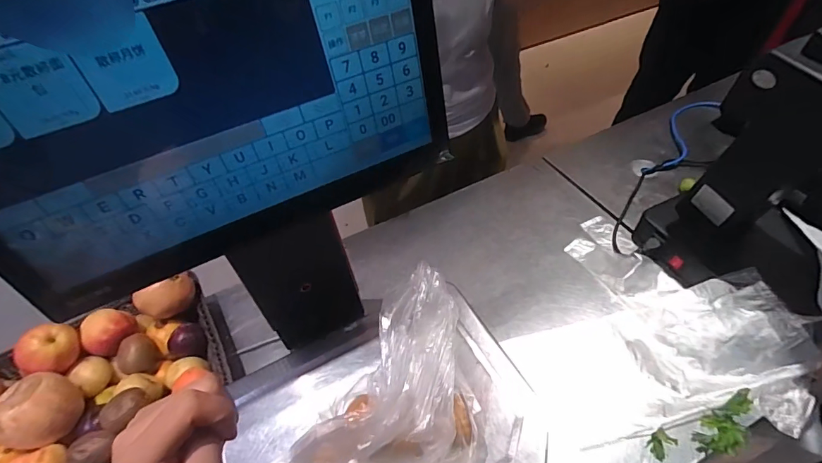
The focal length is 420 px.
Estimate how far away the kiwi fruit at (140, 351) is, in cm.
65.3
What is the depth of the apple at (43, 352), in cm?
61.3
